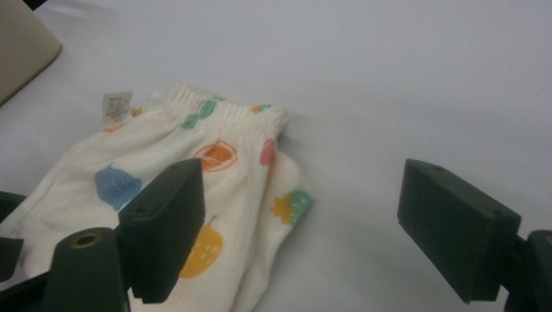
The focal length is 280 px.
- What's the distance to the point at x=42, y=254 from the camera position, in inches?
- 6.1 inches
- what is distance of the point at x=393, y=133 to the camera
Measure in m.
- 0.162 metres
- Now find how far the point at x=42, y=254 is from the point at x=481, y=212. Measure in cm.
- 20.1 centimetres
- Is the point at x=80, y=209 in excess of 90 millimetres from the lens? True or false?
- true
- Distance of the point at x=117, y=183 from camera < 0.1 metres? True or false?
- false
